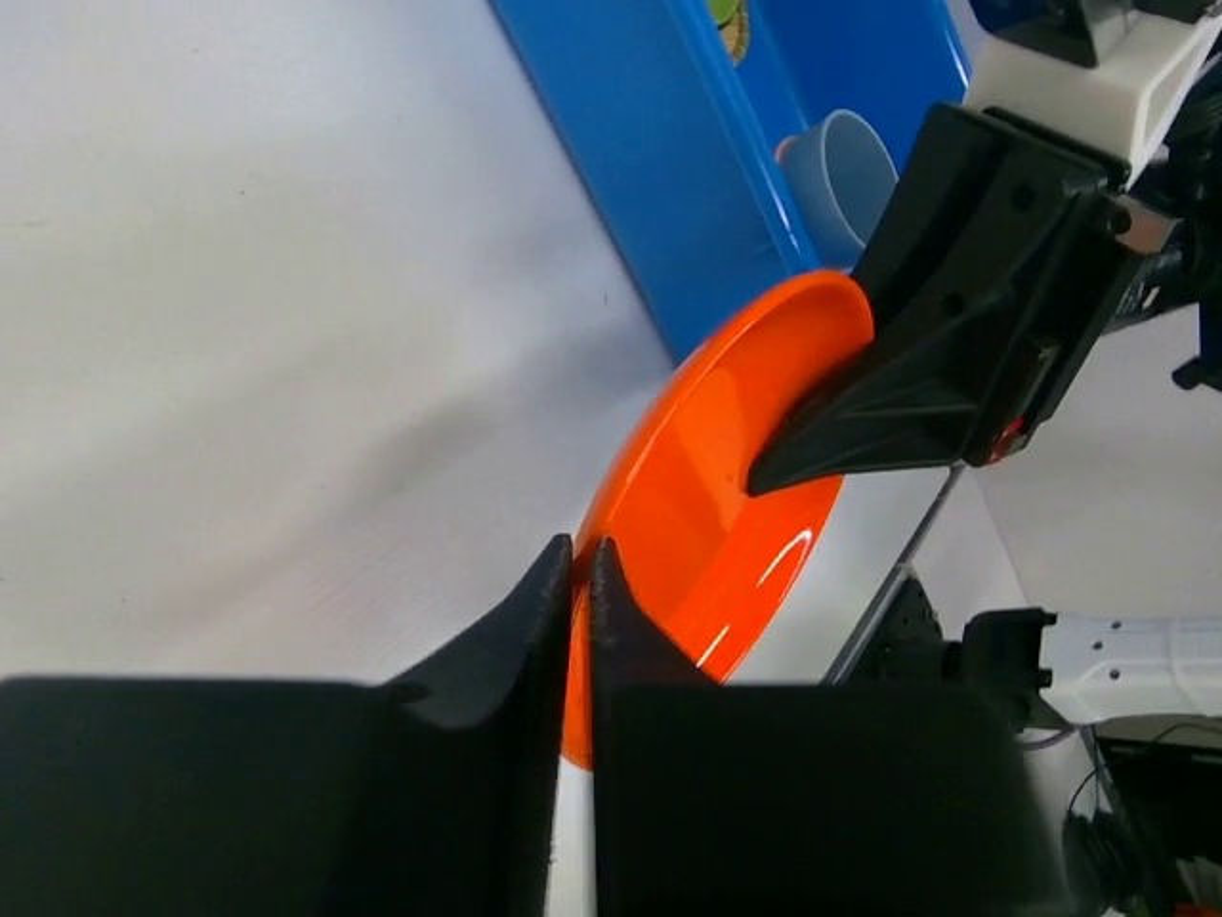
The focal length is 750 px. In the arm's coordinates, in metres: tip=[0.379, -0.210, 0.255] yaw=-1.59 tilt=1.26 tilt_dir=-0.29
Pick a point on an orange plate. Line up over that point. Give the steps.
Orange plate: pixel (715, 554)
Spot straight below the gripper: (245, 617)
Error right in the picture ≈ 0.084 m
Error up in the picture ≈ 0.014 m
Picture right, in the arm's axes = (cos(yaw), sin(yaw)) = (cos(-1.59), sin(-1.59)) = (-0.019, -1.000)
Picture up, in the arm's axes = (-sin(yaw), cos(yaw)) = (1.000, -0.019)
Move = error right * picture right + error up * picture up = 0.084 * (-0.019, -1.000) + 0.014 * (1.000, -0.019) = (0.012, -0.084) m
Goal = tip + move = (0.379, -0.210) + (0.012, -0.084) = (0.391, -0.294) m
Distance to move = sqrt(0.012^2 + (-0.084)^2) = 0.085 m
Lined up to begin with (within 0.02 m)? 0.085 >= 0.02, so no
